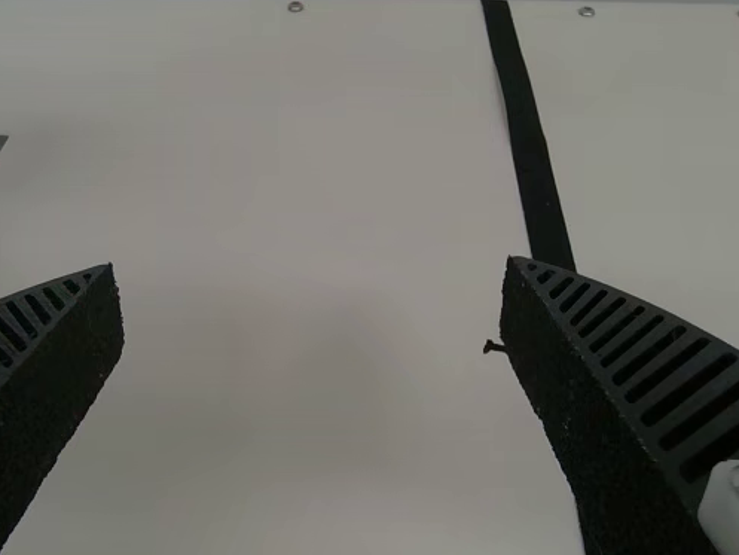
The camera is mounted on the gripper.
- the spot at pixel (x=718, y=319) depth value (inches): 13
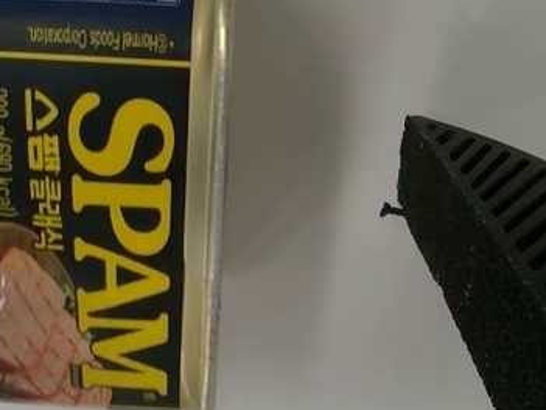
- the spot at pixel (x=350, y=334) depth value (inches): 8
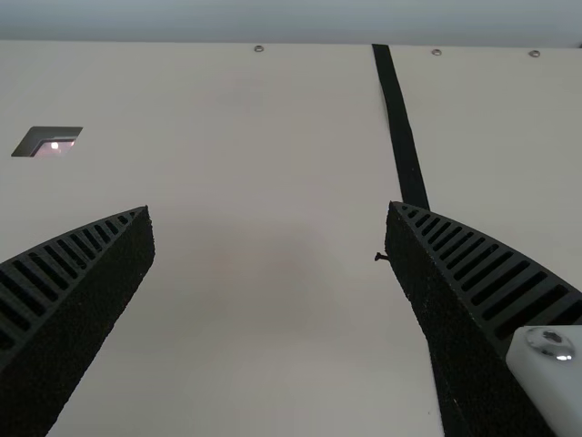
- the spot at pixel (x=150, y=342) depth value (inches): 10
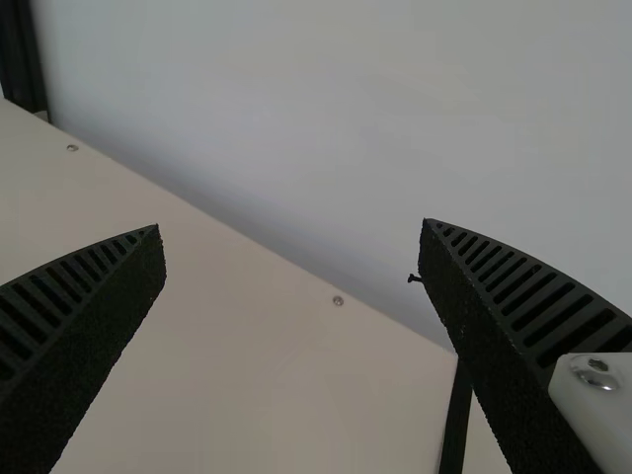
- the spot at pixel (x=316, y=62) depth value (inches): 17
